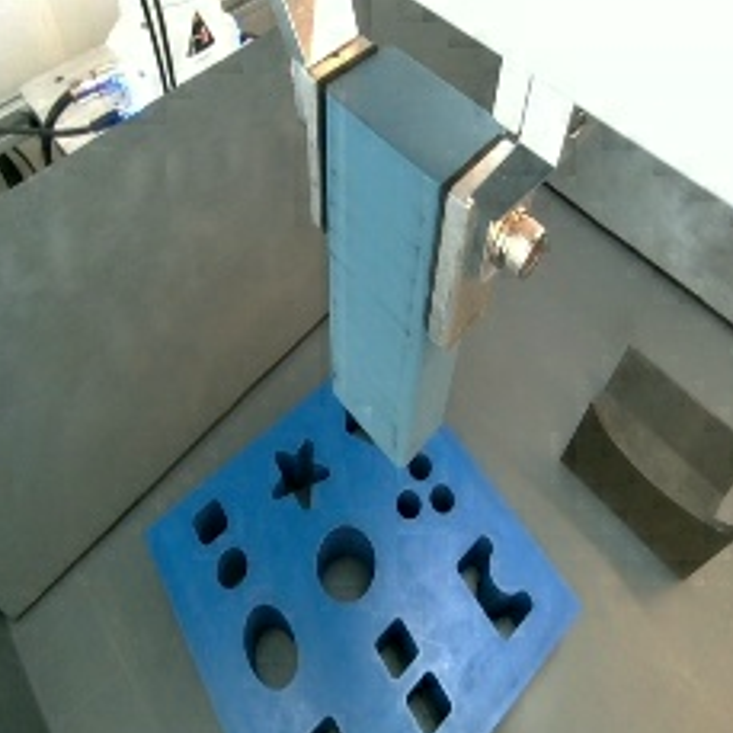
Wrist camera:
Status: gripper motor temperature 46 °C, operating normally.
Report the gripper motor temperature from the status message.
46 °C
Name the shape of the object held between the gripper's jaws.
A long rectangular block
How far does the camera sit from the blue board seen at (363, 603)?
approximately 13.8 in
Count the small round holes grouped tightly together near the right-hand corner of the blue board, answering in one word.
Three
i need the depth for the surface at (273, 212)
approximately 18.9 in
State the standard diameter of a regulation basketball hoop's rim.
18 inches (about 46 cm)
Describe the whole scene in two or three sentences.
A gripper holds a blue-grey object above a blue board with various cut-outs in it. The board rests on a grey surface with grey panels around it, and a dark piece with a curved face sits to the right. Some cables and white equipment are visible in the upper left.
